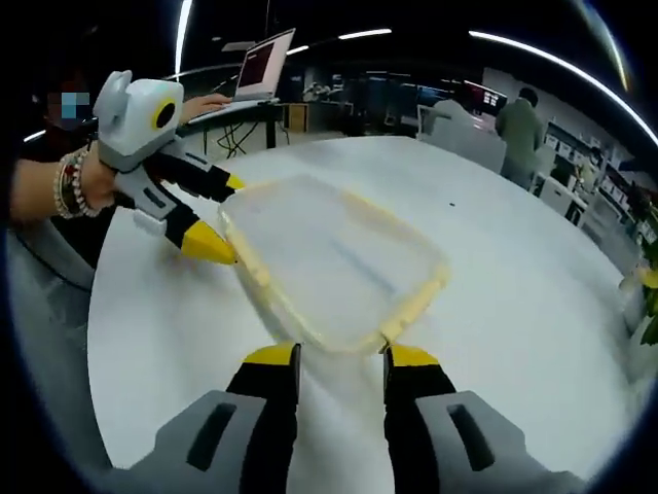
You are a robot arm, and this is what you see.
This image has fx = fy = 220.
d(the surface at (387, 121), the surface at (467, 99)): 2352 millimetres.
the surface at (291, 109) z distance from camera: 4107 millimetres.
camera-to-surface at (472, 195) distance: 429 millimetres.
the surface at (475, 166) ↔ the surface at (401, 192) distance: 623 millimetres.
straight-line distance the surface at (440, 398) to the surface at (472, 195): 502 millimetres.
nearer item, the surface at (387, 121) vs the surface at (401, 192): The surface at (401, 192).
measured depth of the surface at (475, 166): 724 millimetres.
